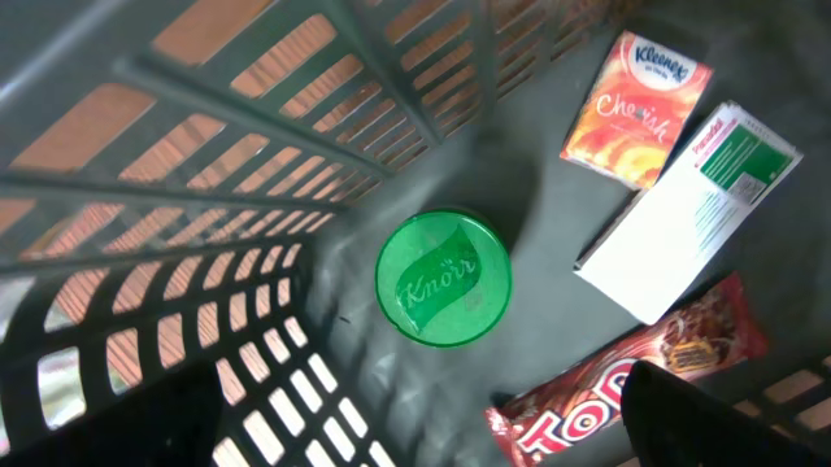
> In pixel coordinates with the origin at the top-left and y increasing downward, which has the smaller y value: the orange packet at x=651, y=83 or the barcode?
The orange packet.
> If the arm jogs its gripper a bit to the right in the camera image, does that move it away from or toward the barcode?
Toward.
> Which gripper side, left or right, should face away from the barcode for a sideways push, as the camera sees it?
Left.
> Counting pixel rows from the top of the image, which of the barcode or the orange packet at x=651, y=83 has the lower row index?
The orange packet.
